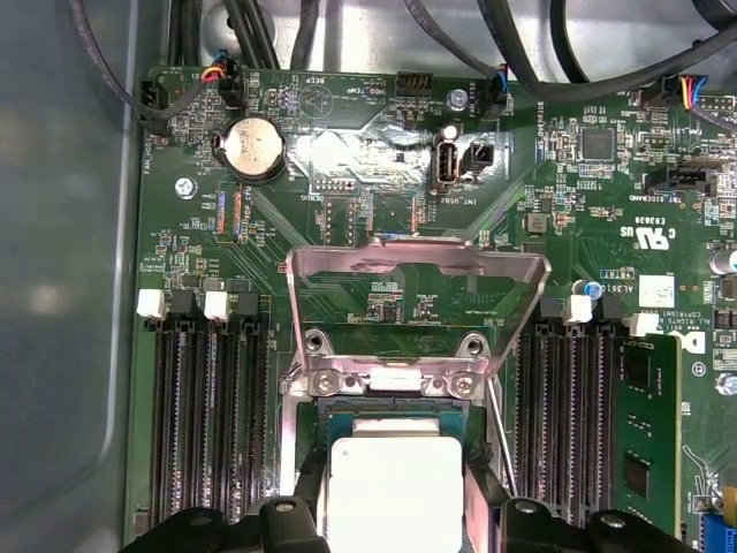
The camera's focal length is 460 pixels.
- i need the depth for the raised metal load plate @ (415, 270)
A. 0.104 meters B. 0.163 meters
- B.
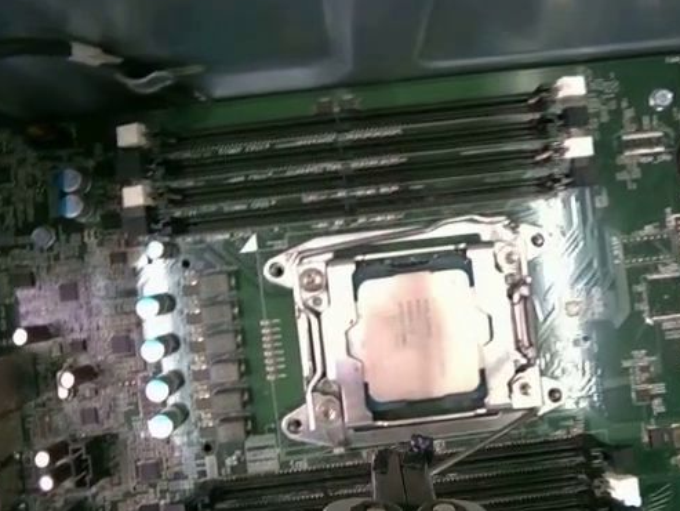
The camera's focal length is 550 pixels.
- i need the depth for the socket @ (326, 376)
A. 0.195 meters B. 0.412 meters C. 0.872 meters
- A.
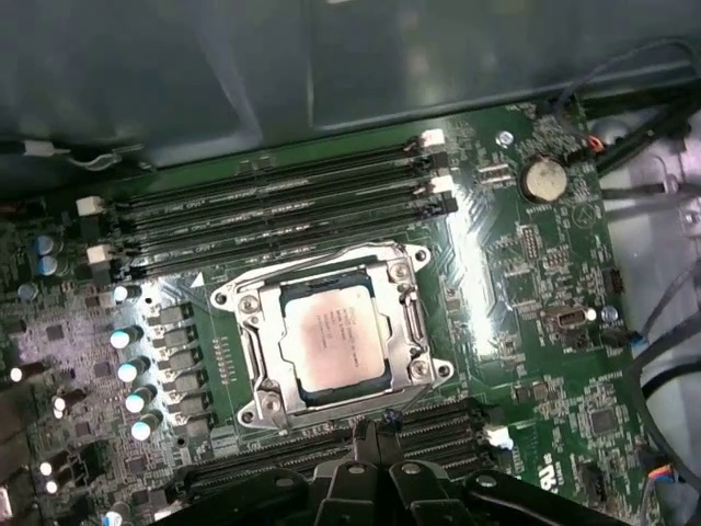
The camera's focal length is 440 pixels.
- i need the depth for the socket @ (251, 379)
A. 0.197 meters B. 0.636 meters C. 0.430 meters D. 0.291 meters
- A.
